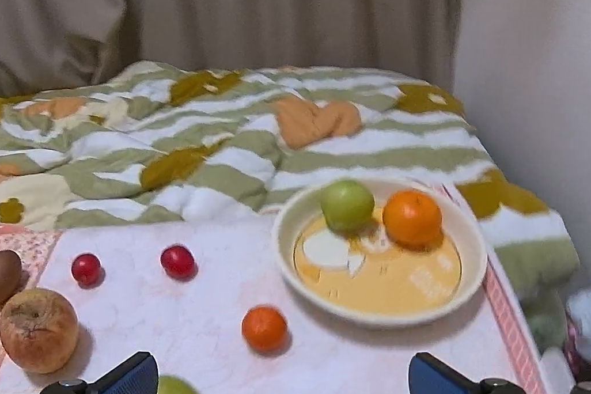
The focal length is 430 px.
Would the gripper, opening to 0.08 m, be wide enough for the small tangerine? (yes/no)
yes
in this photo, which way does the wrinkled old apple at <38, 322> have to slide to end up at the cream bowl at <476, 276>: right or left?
right
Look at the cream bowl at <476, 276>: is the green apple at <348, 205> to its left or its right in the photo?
left
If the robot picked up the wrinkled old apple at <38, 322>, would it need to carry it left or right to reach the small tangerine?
right
